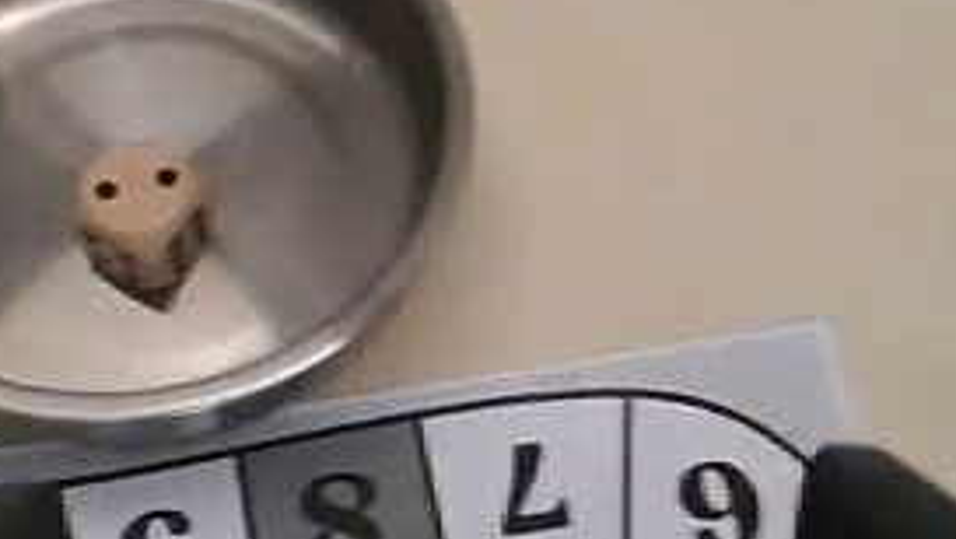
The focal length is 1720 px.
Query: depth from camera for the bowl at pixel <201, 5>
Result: Maybe 50.4 cm.
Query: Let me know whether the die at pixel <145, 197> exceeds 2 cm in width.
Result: yes
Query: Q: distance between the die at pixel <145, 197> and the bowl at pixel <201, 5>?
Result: 8.9 cm or so.
